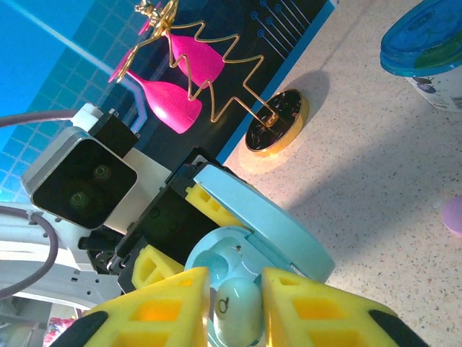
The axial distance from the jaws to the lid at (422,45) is 25 cm.
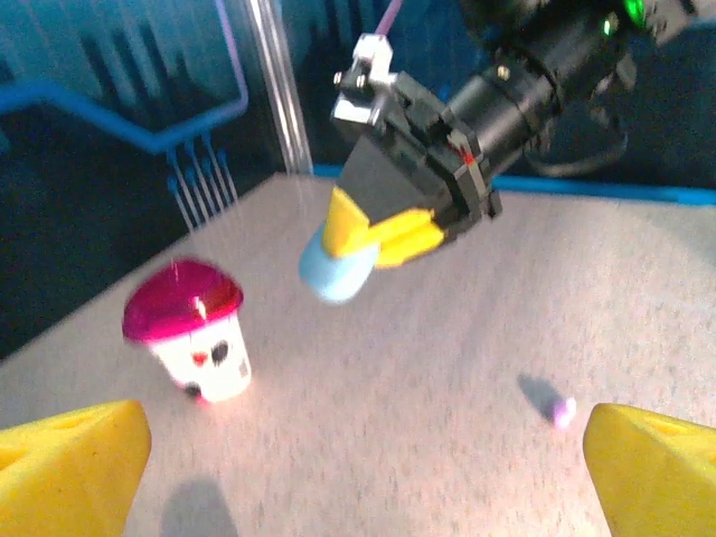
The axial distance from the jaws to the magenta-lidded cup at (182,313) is 22 cm.
